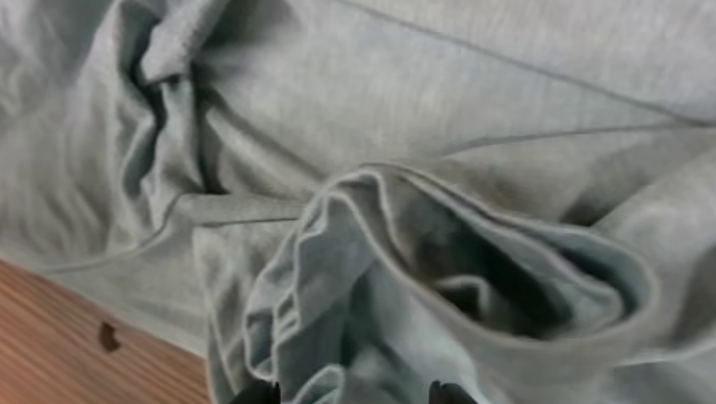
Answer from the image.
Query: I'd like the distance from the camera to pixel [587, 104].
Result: Around 0.143m.
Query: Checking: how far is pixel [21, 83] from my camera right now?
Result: 0.223m or so.
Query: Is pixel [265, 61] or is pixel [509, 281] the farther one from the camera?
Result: Pixel [265, 61], I'd say.
